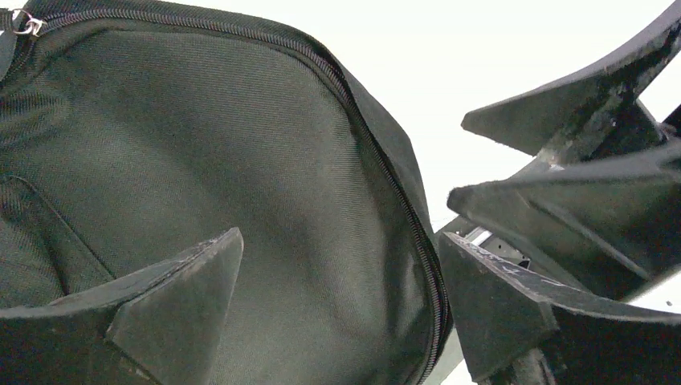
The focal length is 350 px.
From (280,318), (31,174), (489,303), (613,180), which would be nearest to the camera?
(489,303)

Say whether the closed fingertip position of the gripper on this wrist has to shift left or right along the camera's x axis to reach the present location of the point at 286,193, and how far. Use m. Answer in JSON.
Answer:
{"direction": "left", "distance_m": 0.033}

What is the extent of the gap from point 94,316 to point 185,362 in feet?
0.144

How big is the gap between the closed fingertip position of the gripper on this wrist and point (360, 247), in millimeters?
72

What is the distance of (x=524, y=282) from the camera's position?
0.088 meters

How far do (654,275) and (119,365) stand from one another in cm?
16.8

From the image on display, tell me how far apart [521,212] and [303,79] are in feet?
0.424

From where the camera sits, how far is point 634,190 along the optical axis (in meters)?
0.116

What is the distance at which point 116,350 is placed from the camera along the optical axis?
68 millimetres

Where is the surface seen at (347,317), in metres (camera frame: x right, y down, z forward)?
(0.003, 0.082, 0.233)

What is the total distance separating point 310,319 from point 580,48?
0.574m

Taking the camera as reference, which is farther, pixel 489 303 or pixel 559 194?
pixel 559 194

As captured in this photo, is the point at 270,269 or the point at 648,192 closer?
the point at 648,192

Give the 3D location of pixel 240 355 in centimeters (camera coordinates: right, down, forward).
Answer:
(-6.5, 10.2, 22.0)

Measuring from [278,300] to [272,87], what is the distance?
134mm

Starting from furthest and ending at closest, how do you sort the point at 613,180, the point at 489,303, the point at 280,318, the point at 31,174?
1. the point at 280,318
2. the point at 31,174
3. the point at 613,180
4. the point at 489,303

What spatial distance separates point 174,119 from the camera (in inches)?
7.95

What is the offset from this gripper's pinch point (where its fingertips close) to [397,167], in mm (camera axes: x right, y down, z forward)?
(33, -35, 47)

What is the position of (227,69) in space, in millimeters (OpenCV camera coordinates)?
(-64, -71, 191)

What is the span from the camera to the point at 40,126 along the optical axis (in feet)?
0.588

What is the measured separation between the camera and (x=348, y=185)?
0.684 feet

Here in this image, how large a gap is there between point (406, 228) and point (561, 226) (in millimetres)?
89

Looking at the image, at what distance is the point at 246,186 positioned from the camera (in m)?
0.220

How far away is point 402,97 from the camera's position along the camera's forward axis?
406 mm

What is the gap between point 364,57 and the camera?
0.380 metres

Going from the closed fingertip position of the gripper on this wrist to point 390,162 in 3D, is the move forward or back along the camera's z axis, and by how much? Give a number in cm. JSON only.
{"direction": "forward", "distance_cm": 4.7}

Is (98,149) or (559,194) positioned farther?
(98,149)
